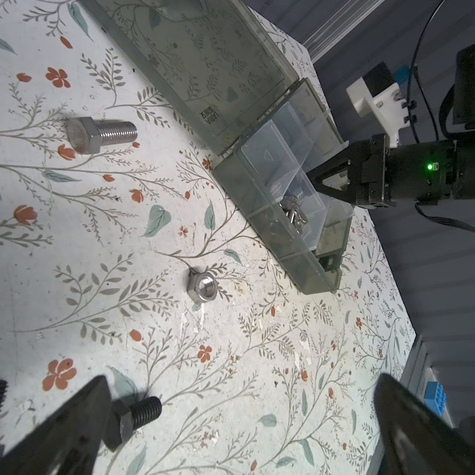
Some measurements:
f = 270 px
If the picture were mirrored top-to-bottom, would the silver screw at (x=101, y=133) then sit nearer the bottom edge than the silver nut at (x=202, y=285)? yes
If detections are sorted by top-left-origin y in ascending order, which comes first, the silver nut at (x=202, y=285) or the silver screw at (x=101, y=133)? the silver screw
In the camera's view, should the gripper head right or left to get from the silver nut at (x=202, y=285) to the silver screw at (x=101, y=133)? left
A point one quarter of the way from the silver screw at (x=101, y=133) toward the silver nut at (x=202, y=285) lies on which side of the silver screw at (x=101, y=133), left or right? right
